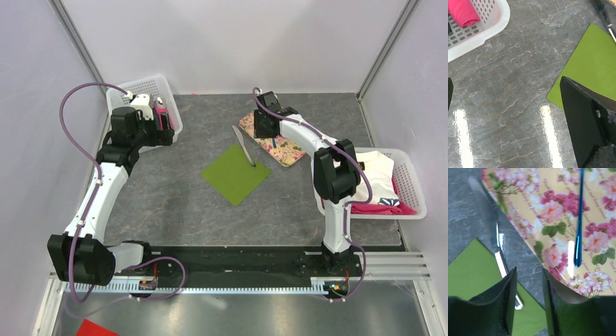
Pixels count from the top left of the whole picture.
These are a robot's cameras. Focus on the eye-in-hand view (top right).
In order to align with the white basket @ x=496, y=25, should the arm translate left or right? Left.
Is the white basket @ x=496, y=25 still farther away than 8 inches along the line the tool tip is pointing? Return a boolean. false
